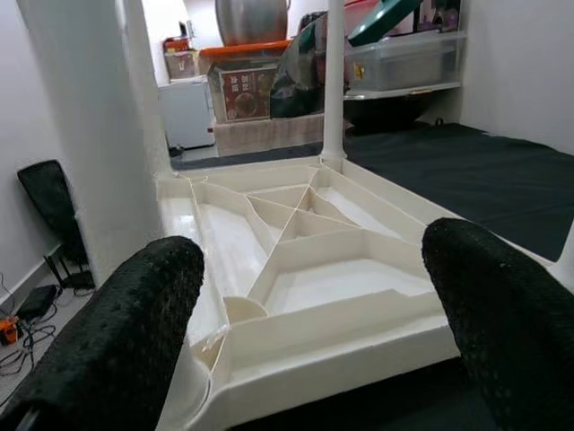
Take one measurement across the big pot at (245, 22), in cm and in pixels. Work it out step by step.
Actual span ~ 24.9 cm
Edges: (218, 22), (287, 22)
Span in pixels = 287 - 218 = 69 px
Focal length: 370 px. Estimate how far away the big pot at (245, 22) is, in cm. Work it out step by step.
Distance = focal length * actual span / span in pixels = 370 * 24.9 / 69 = 133.5 cm
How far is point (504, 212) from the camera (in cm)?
49.8
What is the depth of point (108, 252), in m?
0.152
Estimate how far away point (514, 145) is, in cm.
80.0
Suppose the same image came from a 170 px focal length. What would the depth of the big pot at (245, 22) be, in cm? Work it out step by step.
Distance = focal length * actual span / span in pixels = 170 * 24.9 / 69 = 61.3 cm
